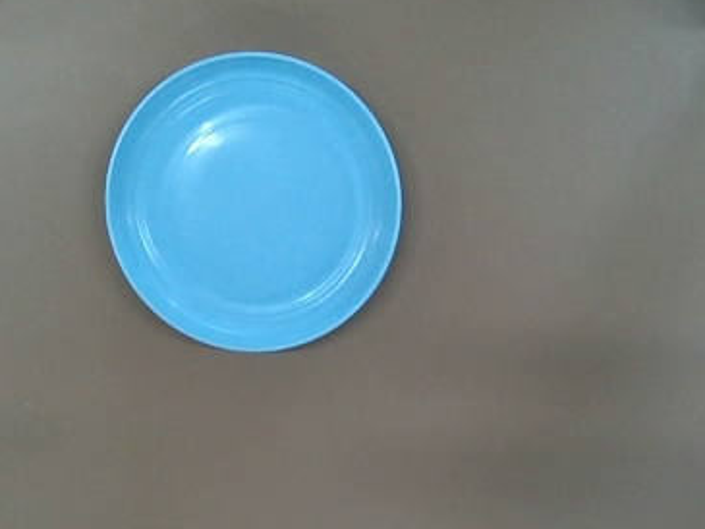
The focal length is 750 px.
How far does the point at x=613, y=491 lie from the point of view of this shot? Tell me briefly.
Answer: I'd estimate 571 millimeters.
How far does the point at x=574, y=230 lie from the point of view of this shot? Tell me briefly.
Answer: I'd estimate 545 millimeters.
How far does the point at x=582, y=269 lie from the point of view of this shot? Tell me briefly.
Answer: I'd estimate 549 millimeters.
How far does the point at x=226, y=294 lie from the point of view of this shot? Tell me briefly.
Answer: I'd estimate 531 millimeters.
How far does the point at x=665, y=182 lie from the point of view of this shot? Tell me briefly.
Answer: I'd estimate 544 millimeters.
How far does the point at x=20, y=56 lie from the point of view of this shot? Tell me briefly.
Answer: I'd estimate 511 millimeters.
